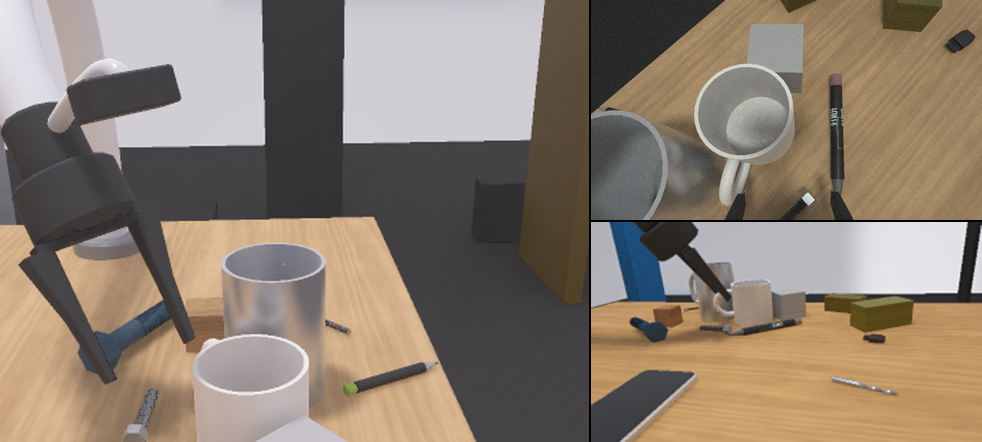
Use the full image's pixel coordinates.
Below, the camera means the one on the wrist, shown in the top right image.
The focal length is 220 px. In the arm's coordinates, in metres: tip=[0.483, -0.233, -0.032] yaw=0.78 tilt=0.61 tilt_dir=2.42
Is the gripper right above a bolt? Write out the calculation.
Bolt: at (800, 205)
Where the gripper would land if lowered straight down: (791, 192)
Error right in the picture ≈ 0.009 m
Error up in the picture ≈ -0.011 m
Picture right, in the arm's axes = (cos(yaw), sin(yaw)) = (cos(0.78), sin(0.78)) = (0.711, 0.703)
Picture up, in the arm's axes = (-sin(yaw), cos(yaw)) = (-0.703, 0.711)
Move = error right × picture right + error up × picture up = 0.009 × (0.711, 0.703) + (-0.011) × (-0.703, 0.711) = (0.014, -0.001) m
New position = tip + move = (0.483, -0.233) + (0.014, -0.001) = (0.497, -0.234) m
Length of the move = √(0.014² + (-0.001)²) = 0.014 m
Lined up (within 0.02 m)? 0.014 < 0.02, so yes
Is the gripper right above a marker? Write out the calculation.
Marker: at (836, 133)
Where the gripper would land if lowered straight down: (791, 192)
Error right in the picture ≈ 0.048 m
Error up in the picture ≈ 0.057 m
Picture right, in the arm's axes = (cos(yaw), sin(yaw)) = (cos(0.78), sin(0.78)) = (0.711, 0.703)
Picture up, in the arm's axes = (-sin(yaw), cos(yaw)) = (-0.703, 0.711)
Move = error right × picture right + error up × picture up = 0.048 × (0.711, 0.703) + 0.057 × (-0.703, 0.711) = (-0.006, 0.074) m
New position = tip + move = (0.483, -0.233) + (-0.006, 0.074) = (0.477, -0.159) m
Length of the move = √((-0.006)² + 0.074²) = 0.074 m
Lined up (within 0.02 m)? 0.074 ≥ 0.02, so no
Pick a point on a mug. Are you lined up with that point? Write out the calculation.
Mug: at (744, 122)
Where the gripper would land if lowered straight down: (791, 192)
Error right in the picture ≈ -0.048 m
Error up in the picture ≈ 0.073 m
Picture right, in the arm's axes = (cos(yaw), sin(yaw)) = (cos(0.78), sin(0.78)) = (0.711, 0.703)
Picture up, in the arm's axes = (-sin(yaw), cos(yaw)) = (-0.703, 0.711)
Move = error right × picture right + error up × picture up = -0.048 × (0.711, 0.703) + 0.073 × (-0.703, 0.711) = (-0.085, 0.018) m
New position = tip + move = (0.483, -0.233) + (-0.085, 0.018) = (0.398, -0.215) m
Length of the move = √((-0.085)² + 0.018²) = 0.087 m
Lined up (within 0.02 m)? 0.087 ≥ 0.02, so no
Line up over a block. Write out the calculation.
Block: at (779, 51)
Where the gripper would land if lowered straight down: (791, 192)
Error right in the picture ≈ -0.007 m
Error up in the picture ≈ 0.129 m
Picture right, in the arm's axes = (cos(yaw), sin(yaw)) = (cos(0.78), sin(0.78)) = (0.711, 0.703)
Picture up, in the arm's axes = (-sin(yaw), cos(yaw)) = (-0.703, 0.711)
Move = error right × picture right + error up × picture up = -0.007 × (0.711, 0.703) + 0.129 × (-0.703, 0.711) = (-0.096, 0.087) m
New position = tip + move = (0.483, -0.233) + (-0.096, 0.087) = (0.387, -0.146) m
Length of the move = √((-0.096)² + 0.087²) = 0.130 m
Lined up before moving (within 0.02 m)? 0.130 ≥ 0.02, so no
